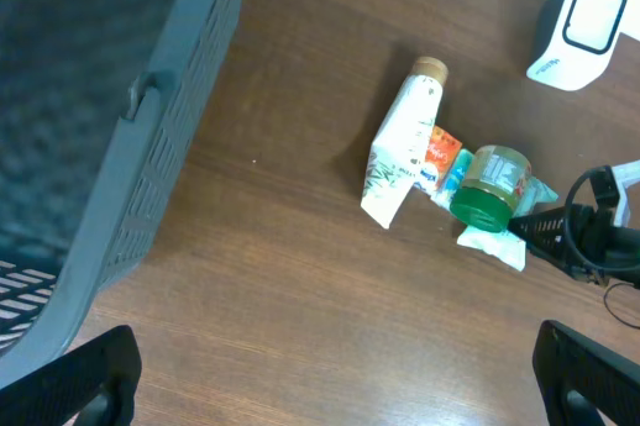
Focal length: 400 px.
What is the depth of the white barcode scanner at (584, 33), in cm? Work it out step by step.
Physical span ≈ 9.9 cm
Edges: (538, 23), (615, 41)
Apparent span = sqrt((615 - 538)^2 + (41 - 23)^2) = 79 px
Depth = focal length * physical span / apparent span = 400 * 9.9 / 79 = 50.1 cm
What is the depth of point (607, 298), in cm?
54.8
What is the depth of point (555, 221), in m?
0.427
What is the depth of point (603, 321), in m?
0.542
